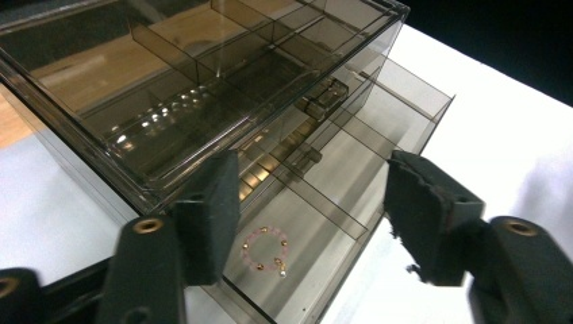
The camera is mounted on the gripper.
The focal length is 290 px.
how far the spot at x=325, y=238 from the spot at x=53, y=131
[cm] 17.0
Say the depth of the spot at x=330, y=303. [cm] 13.2
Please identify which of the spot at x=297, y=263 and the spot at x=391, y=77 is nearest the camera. spot at x=297, y=263
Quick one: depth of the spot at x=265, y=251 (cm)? 20.2
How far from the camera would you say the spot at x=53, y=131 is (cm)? 11.4
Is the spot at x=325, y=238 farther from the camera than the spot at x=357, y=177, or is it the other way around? spot at x=357, y=177
